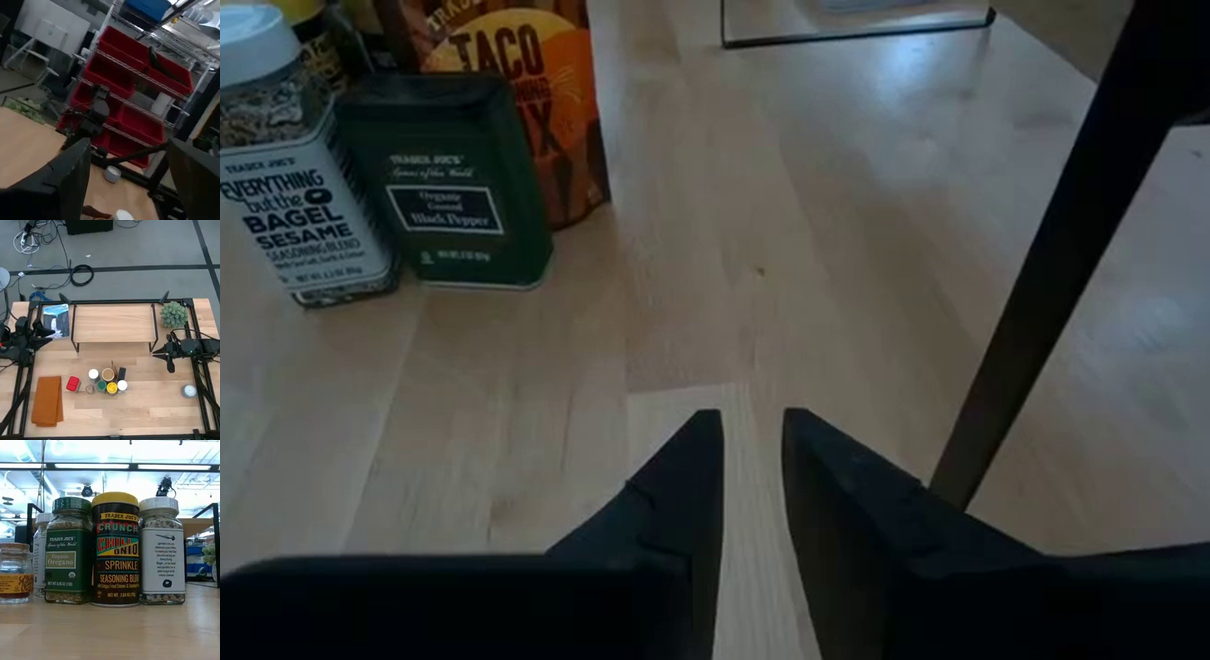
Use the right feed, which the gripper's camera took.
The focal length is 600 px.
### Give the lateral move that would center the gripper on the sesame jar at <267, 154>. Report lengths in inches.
Roughly 6.3 inches left for the sesame jar at <267, 154>.

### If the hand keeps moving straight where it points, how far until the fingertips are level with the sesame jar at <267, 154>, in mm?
119 millimeters forward.

